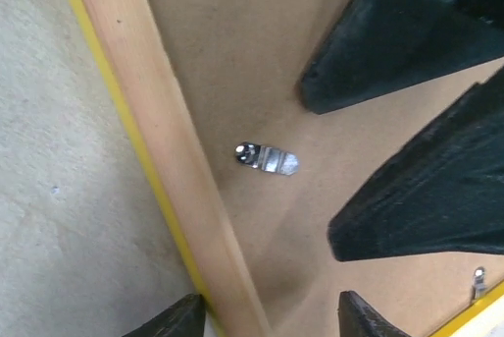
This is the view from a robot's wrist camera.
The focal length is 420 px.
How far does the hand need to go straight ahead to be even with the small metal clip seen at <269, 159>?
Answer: 3.1 cm
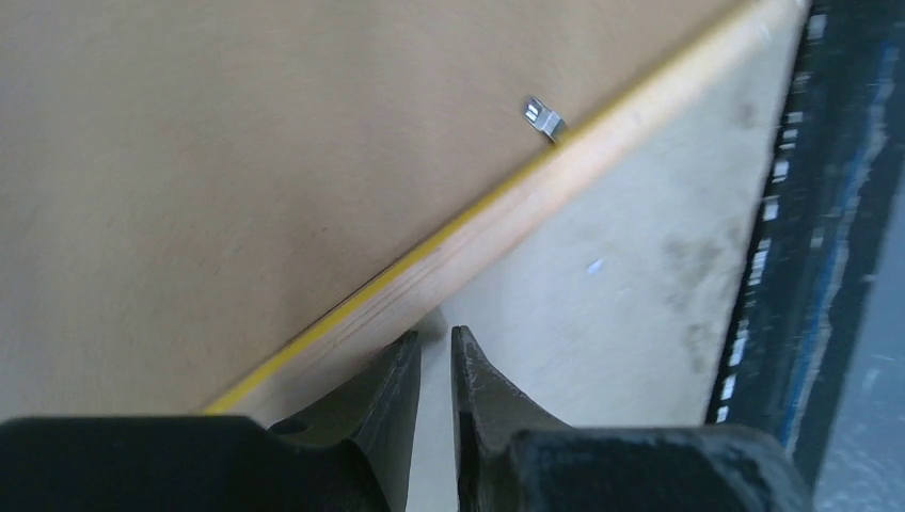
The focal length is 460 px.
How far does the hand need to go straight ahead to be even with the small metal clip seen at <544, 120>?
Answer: 5.6 cm
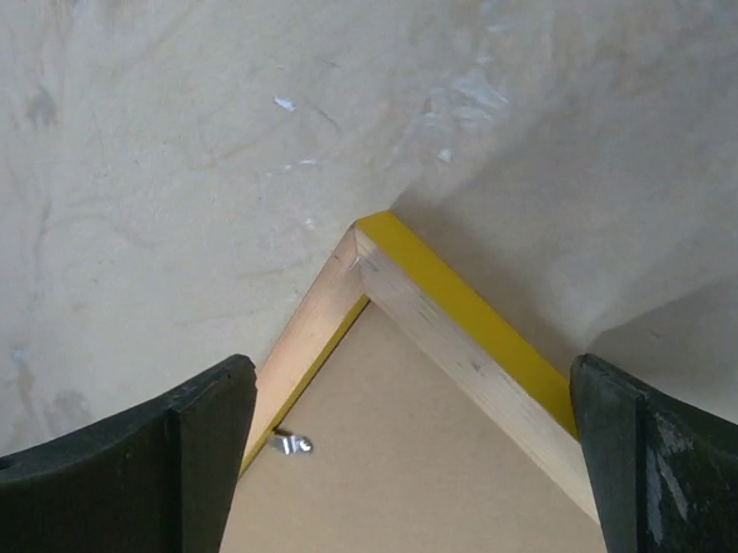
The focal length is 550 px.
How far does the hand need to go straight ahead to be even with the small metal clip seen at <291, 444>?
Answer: 1.5 cm
